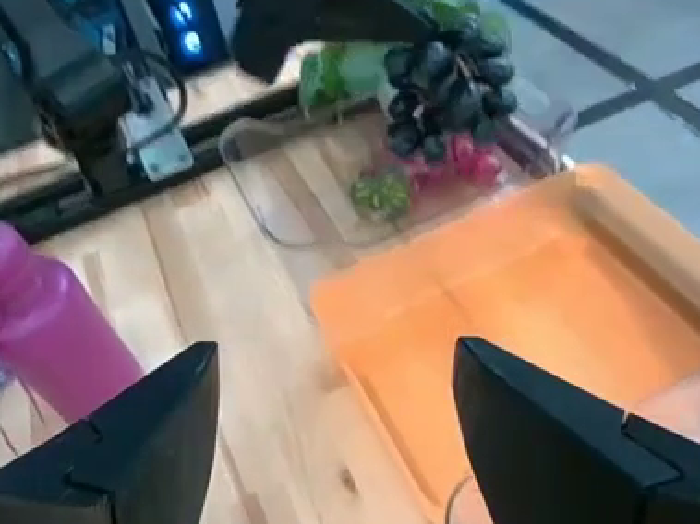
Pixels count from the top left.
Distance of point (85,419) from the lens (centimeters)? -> 7.1 cm
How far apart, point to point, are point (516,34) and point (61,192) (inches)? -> 78.2 in
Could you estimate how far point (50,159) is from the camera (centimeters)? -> 68.3 cm
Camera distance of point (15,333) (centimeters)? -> 35.6 cm
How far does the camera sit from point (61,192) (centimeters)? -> 62.8 cm
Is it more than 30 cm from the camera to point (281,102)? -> Yes
